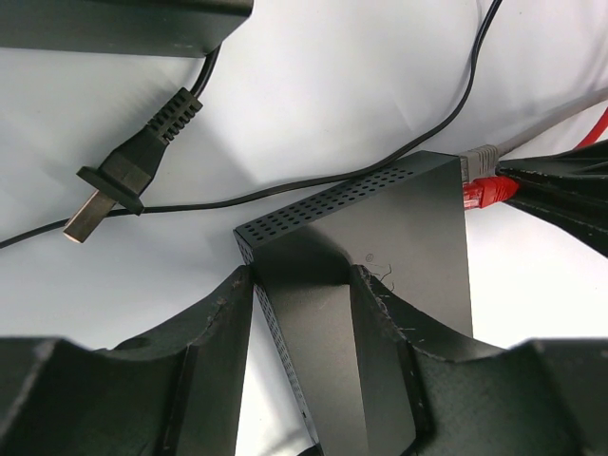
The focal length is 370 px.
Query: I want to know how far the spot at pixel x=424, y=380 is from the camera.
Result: Approx. 59 mm.
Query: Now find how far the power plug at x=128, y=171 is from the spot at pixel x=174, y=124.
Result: Approx. 23 mm.
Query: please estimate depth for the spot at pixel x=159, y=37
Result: Approx. 98 mm.
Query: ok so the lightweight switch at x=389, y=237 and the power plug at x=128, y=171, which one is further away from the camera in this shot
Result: The lightweight switch.
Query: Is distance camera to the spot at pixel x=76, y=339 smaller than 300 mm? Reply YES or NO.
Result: YES.
